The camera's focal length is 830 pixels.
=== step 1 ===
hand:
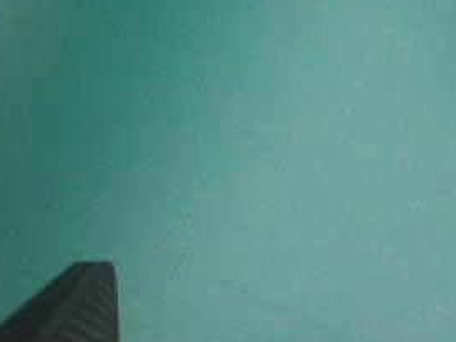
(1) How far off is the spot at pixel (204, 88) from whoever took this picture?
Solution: approximately 384 mm
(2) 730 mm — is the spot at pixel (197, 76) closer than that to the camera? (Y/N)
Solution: Y
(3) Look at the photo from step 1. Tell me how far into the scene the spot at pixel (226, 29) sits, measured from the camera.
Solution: approximately 392 mm
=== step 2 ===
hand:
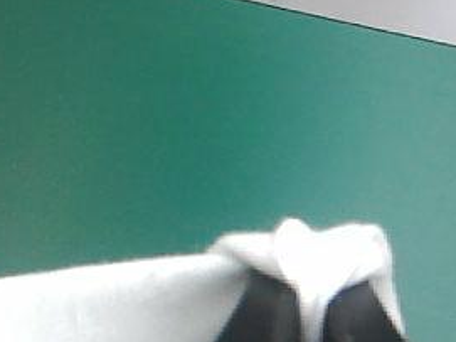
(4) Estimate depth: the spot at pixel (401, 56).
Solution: approximately 662 mm
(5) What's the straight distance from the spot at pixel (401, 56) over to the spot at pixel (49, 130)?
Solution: approximately 283 mm
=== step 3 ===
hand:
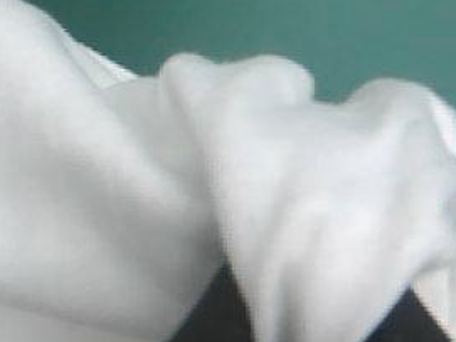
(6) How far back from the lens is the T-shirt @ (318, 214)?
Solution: approximately 106 mm
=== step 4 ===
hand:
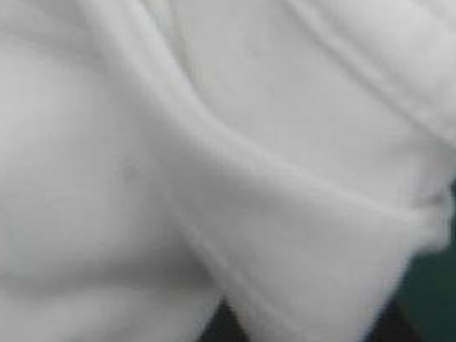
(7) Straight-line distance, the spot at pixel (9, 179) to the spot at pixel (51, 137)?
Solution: approximately 9 mm
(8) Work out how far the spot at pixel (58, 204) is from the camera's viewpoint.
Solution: approximately 125 mm
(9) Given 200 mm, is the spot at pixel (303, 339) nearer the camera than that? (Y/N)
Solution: Y
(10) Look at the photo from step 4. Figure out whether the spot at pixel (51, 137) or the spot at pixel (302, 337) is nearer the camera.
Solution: the spot at pixel (302, 337)
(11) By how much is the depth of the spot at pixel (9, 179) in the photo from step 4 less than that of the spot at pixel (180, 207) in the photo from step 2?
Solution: 473 mm
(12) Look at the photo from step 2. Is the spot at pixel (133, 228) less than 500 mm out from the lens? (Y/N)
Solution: N
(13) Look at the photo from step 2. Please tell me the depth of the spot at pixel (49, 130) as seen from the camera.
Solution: approximately 651 mm
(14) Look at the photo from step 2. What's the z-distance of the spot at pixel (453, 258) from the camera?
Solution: approximately 553 mm
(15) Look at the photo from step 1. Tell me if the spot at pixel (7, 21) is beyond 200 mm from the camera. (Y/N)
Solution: Y
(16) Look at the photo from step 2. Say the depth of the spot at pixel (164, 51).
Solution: approximately 688 mm
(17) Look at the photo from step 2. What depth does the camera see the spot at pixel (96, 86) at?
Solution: approximately 673 mm
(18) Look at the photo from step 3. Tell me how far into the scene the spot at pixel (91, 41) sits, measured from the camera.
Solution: approximately 204 mm
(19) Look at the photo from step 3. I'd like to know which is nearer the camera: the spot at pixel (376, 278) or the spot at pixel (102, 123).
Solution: the spot at pixel (376, 278)
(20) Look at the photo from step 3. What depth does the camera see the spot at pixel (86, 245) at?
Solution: approximately 163 mm
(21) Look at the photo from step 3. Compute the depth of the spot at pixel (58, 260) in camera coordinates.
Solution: approximately 167 mm
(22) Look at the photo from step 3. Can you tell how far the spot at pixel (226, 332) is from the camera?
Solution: approximately 98 mm
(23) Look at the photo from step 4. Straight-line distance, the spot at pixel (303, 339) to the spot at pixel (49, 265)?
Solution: approximately 48 mm
